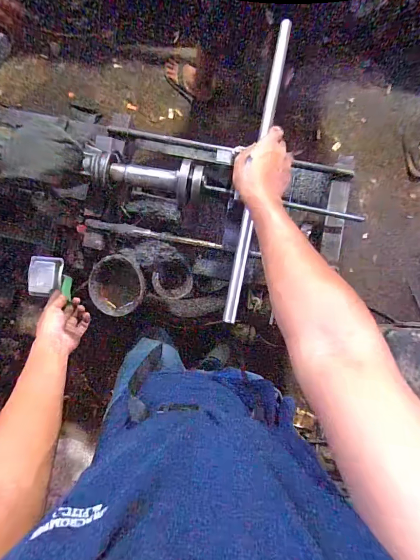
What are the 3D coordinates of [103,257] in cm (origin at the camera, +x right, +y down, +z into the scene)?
(-21.8, -4.6, 68.9)

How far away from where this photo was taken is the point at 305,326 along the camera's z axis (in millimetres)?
314

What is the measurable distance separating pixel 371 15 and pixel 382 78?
22.5 centimetres

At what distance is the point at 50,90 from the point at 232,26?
0.778m

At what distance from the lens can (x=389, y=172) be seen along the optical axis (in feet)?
4.516

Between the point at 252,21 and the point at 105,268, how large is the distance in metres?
1.236

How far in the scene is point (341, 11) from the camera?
4.300ft

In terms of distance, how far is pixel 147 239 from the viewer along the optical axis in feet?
2.256

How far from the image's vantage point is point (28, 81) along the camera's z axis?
1.362 m

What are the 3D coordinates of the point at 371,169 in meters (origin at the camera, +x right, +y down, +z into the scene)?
(0.677, -0.464, 1.413)

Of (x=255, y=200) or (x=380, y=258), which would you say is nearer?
(x=255, y=200)

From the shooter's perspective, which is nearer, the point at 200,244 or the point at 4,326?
the point at 200,244

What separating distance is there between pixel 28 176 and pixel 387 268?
4.371 feet

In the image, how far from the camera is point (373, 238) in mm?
1412

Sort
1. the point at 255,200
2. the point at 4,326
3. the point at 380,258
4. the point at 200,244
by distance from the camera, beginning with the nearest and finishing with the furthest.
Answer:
the point at 255,200, the point at 200,244, the point at 4,326, the point at 380,258

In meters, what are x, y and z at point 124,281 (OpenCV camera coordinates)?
(-0.179, 0.003, 0.699)

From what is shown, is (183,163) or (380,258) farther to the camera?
(380,258)

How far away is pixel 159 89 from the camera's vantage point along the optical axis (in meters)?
1.432

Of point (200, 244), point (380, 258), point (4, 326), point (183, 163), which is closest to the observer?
point (183, 163)

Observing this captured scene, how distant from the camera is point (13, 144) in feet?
2.164

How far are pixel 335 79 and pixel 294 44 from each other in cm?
22.2

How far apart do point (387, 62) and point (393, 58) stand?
0.025 meters

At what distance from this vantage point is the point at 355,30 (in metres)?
1.334
